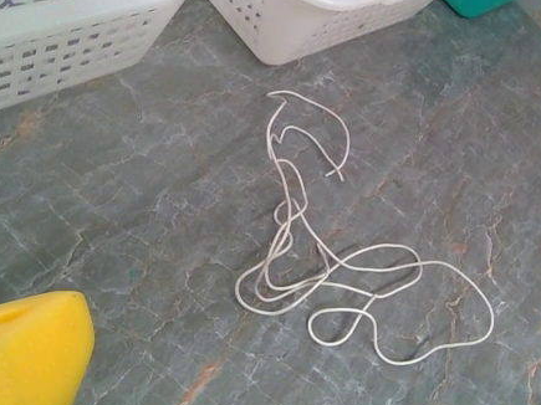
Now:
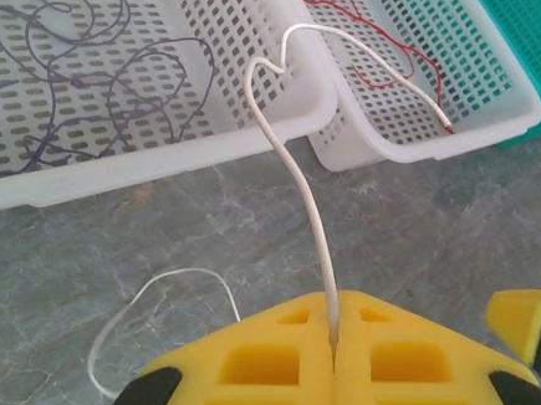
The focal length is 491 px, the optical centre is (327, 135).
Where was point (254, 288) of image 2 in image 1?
[199, 210]
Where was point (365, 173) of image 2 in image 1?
[316, 64]
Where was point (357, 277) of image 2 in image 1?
[330, 176]
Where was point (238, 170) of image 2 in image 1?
[155, 82]
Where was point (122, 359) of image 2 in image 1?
hidden
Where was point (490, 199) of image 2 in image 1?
[471, 72]
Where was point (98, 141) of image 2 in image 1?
out of view
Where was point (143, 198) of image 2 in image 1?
[32, 130]
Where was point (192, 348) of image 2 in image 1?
on the gripper
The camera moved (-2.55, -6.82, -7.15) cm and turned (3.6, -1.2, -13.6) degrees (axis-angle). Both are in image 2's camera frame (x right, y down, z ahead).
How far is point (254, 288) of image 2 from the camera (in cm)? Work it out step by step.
In image 1: (199, 210)
Lens distortion: small
Without the rotation = (199, 210) rotated by (-3.6, 1.2, 13.6) degrees = (191, 210)
Disparity in y = 210 - 288 = -78 px
Pixels from centre = 210 - 135 = 75 px
Depth = (focal length · move down - pixels from centre · move ahead) / disparity = (491 · (-6.82) - 75 · (-7.15)) / (-78) = (-3348.62 - (-536.25)) / (-78) = -2812.37 / (-78) = 36.1 cm
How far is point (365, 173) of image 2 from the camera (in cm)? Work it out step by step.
In image 1: (316, 64)
Lens distortion: small
Without the rotation = (316, 64) rotated by (-3.6, 1.2, 13.6) degrees = (339, 96)
Disparity in y = 96 - 173 = -77 px
Pixels from centre = 96 - 135 = -39 px
Depth = (focal length · move down - pixels from centre · move ahead) / disparity = (491 · (-6.82) - (-39) · (-7.15)) / (-77) = (-3348.62 - 278.85) / (-77) = -3627.47 / (-77) = 47.1 cm
